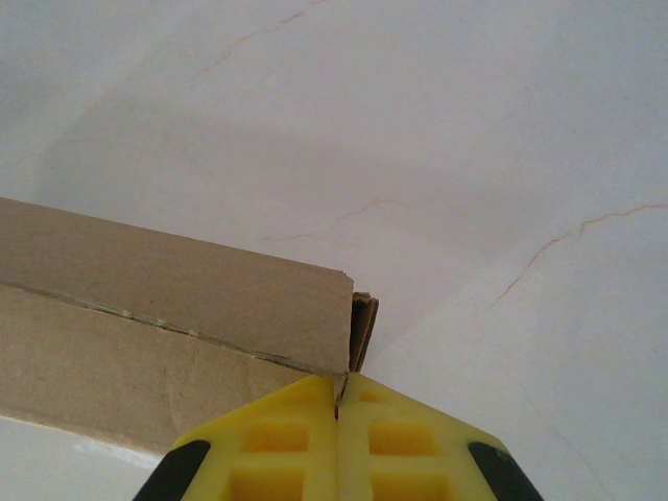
Query: The surface at 389,222 is less than 400 mm from camera, true?
Result: yes
Query: The surface at 592,466 is less than 500 mm from camera, true?
Result: yes
Query: The surface at 517,426 is less than 200 mm from camera, true?
Result: no
Query: The surface at 568,236 is less than 140 mm from camera, true?
Result: no
Query: The surface at 276,73 is less than 400 mm from camera, true?
Result: yes
Query: The surface at 619,244 is less than 400 mm from camera, true?
Result: yes
Query: What is the depth value of the surface at 317,76?
Result: 307 mm
Query: Distance from the surface at 317,76 to the surface at 592,466?
Result: 314 mm
